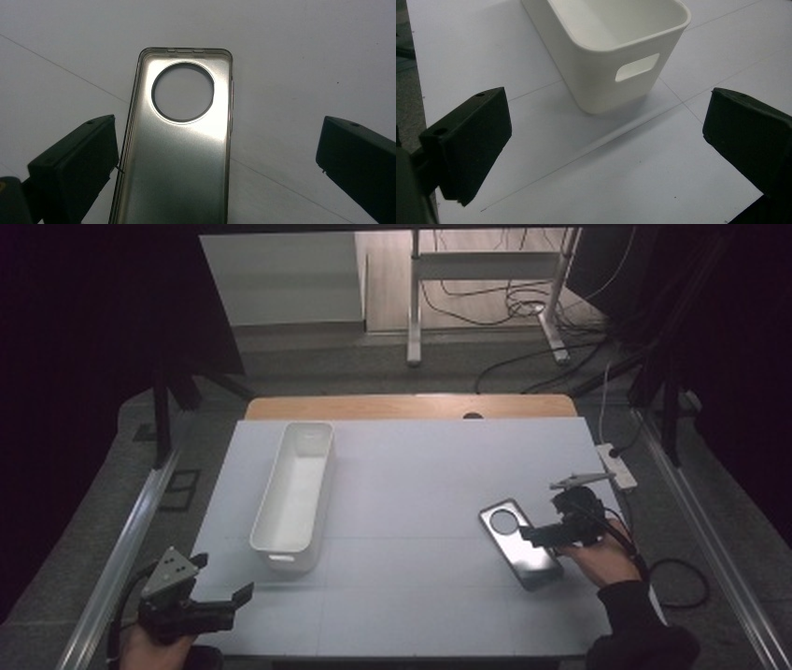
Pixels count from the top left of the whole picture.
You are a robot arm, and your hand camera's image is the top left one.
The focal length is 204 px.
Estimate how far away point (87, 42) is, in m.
0.20
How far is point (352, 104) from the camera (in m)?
0.16
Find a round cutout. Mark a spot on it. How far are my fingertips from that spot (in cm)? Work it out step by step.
Where the fingertips would meet: pixel (213, 123), depth ~ 11.2 cm
Round cutout: pixel (183, 92), depth ~ 17.4 cm
Forward = object depth - fingertip depth = 17.4 - 11.2 = 6.2 cm
Right of the fingertips ~ -2.1 cm
Down from the fingertips ~ -2.3 cm
Total distance = sqrt(forward**2 + right**2 + down**2) = sqrt(6.2**2 + (-2.1)**2 + (-2.3)**2) = 6.9 cm
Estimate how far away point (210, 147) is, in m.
0.16
